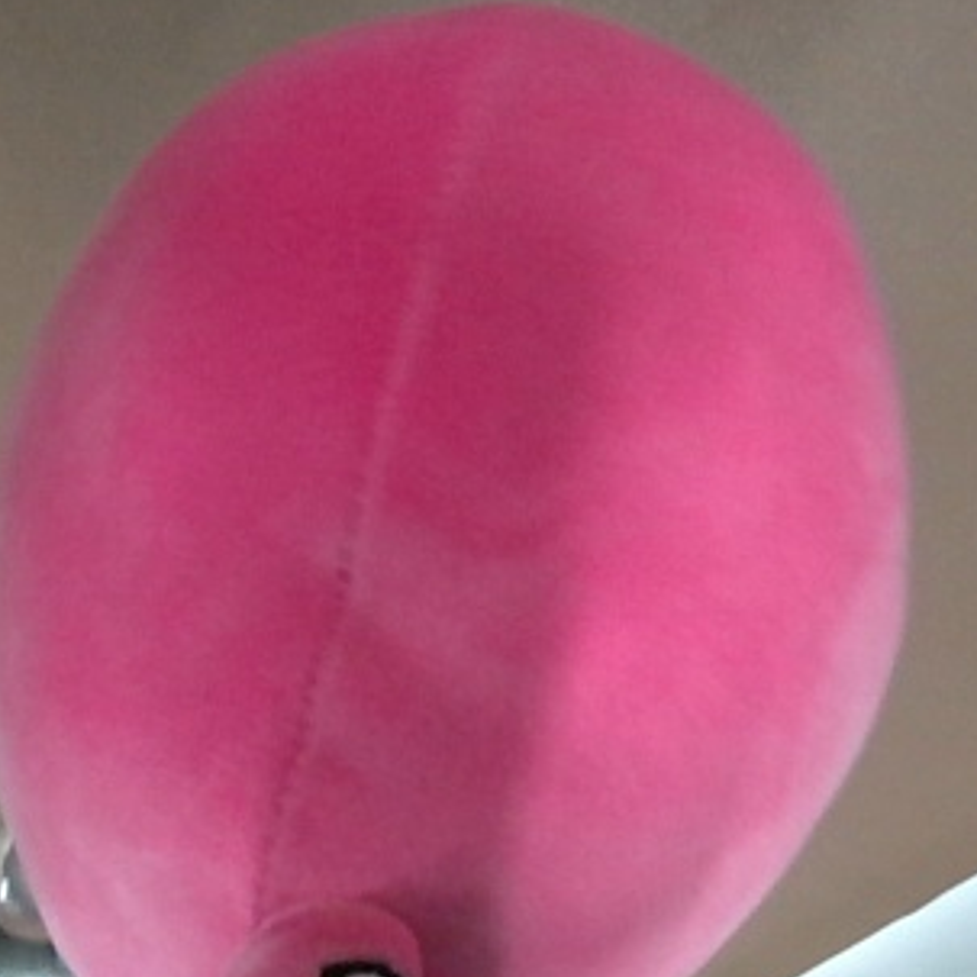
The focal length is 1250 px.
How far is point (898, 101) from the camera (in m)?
0.397
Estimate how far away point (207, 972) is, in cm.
14.4
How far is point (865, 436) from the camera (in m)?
0.177
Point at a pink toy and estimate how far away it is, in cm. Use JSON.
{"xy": [440, 614], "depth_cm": 14.9}
